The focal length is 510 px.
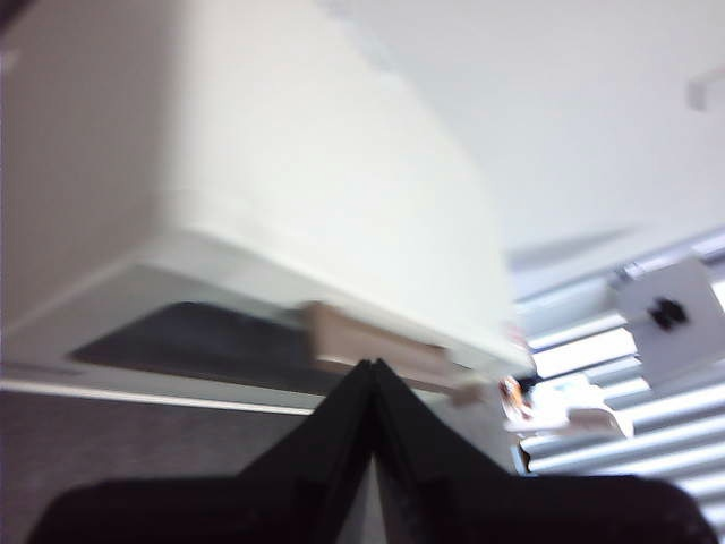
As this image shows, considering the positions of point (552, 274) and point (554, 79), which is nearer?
point (554, 79)

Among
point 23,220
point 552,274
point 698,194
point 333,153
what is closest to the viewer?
point 23,220

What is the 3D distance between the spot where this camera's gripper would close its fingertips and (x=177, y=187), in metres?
0.088

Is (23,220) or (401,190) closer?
(23,220)

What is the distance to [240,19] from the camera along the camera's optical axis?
0.225 m

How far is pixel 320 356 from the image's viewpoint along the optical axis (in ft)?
0.695

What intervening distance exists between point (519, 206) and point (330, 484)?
1003 mm

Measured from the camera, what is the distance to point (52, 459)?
29.0 cm

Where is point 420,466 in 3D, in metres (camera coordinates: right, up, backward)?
(0.008, -0.030, -0.080)

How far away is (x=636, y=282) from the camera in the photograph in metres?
1.260

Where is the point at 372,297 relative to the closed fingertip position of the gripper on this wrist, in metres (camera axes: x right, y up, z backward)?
(-0.001, 0.018, -0.114)

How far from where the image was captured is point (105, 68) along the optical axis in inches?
7.60

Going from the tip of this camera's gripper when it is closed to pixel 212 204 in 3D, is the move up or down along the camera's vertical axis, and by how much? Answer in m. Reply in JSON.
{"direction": "up", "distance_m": 0.052}

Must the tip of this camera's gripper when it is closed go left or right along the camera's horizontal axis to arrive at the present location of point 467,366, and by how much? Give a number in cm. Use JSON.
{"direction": "right", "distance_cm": 6.9}

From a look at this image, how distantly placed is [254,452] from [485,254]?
248mm

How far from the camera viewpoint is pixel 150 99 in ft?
0.548

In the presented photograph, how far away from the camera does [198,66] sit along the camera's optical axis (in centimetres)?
18.7

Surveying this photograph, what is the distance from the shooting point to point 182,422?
37.1 cm

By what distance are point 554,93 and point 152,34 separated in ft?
2.124

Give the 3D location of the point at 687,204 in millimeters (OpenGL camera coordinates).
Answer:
(706, 153, -1156)

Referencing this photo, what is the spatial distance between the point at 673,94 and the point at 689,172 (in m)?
0.307

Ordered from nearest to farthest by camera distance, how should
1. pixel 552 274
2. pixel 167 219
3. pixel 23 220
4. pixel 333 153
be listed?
1. pixel 167 219
2. pixel 23 220
3. pixel 333 153
4. pixel 552 274

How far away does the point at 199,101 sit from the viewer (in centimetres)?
18.0

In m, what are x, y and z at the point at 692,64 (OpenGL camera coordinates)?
(0.438, 0.284, -0.701)

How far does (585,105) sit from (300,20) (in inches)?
23.42

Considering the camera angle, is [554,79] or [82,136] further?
[554,79]

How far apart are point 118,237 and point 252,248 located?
4.1 cm
